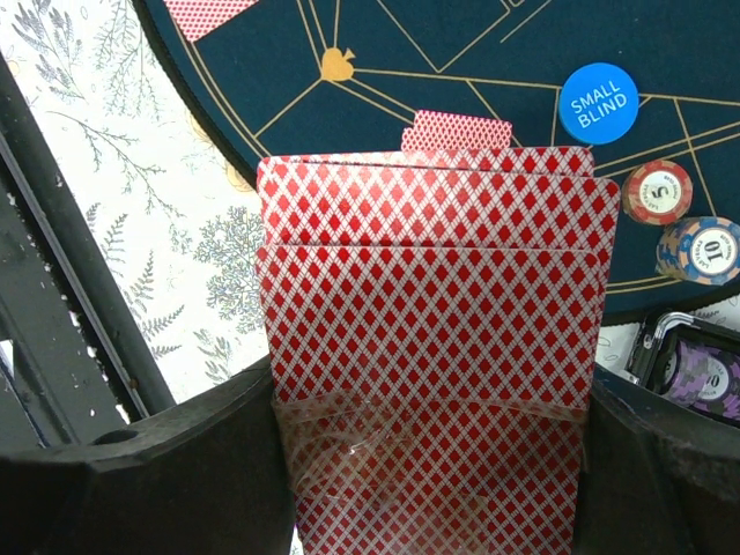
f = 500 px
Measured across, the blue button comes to 5.0 centimetres.
